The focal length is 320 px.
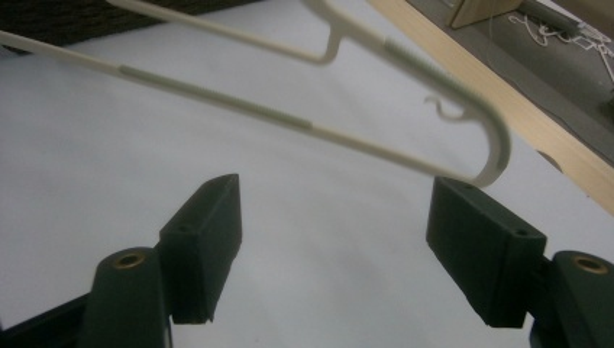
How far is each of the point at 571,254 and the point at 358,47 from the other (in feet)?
1.25

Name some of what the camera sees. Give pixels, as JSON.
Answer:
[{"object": "hanger", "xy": [290, 121]}]

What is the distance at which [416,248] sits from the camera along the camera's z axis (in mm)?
261

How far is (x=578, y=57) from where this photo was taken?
5.554 feet

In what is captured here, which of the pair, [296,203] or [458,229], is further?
[296,203]

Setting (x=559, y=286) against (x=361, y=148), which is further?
(x=361, y=148)

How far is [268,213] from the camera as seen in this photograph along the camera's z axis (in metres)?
0.26

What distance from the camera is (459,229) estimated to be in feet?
0.28

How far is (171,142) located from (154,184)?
0.149 ft

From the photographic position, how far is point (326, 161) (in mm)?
299

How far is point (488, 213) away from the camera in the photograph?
75 millimetres

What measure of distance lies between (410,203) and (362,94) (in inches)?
5.45

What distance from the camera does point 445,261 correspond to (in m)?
0.09

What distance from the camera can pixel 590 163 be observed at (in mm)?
372

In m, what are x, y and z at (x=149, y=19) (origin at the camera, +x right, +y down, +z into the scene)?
(-0.183, -0.180, 0.365)

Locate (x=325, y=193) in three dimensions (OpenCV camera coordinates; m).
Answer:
(0.016, 0.017, 0.279)

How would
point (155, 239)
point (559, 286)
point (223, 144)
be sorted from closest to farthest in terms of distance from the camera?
1. point (559, 286)
2. point (155, 239)
3. point (223, 144)
